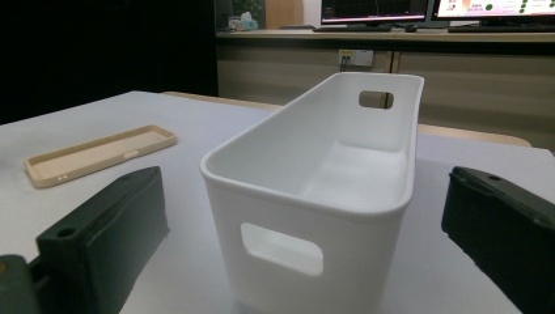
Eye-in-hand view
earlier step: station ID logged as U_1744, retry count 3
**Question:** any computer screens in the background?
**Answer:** yes, at the top

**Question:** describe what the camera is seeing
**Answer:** A white plastic container with cut-out handles sits on a pale tabletop between two dark gripper fingers, with a shallow beige item to the left and a desk with monitors behind.

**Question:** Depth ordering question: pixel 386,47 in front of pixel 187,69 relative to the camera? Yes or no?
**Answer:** yes

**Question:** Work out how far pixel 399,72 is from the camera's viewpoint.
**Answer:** 1400 mm

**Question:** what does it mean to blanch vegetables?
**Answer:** boil briefly, then chill in ice water

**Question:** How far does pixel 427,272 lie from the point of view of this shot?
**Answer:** 199 mm

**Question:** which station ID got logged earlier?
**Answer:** U_1744

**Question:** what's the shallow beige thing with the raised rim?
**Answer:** looks like a phone case

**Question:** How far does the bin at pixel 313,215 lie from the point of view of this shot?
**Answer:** 113 mm

